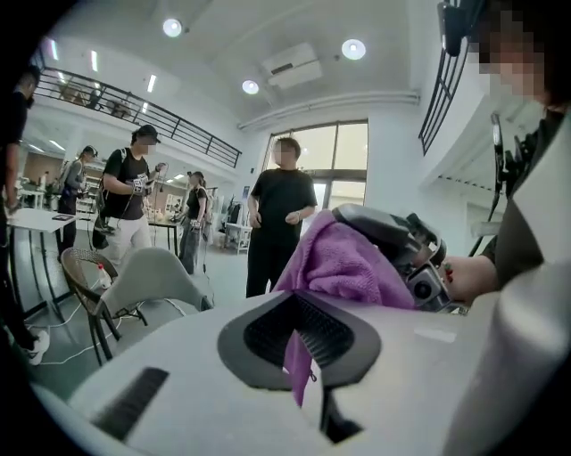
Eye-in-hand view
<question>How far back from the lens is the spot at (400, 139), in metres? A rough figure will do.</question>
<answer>The range from the camera to the spot at (400, 139) is 2.3 metres.</answer>
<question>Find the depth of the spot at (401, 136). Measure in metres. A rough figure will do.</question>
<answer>Seen from the camera, the spot at (401, 136) lies at a depth of 2.2 metres.</answer>
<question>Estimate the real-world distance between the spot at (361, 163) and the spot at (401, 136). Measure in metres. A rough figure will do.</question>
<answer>The distance separating the spot at (361, 163) and the spot at (401, 136) is roughly 1.2 metres.</answer>
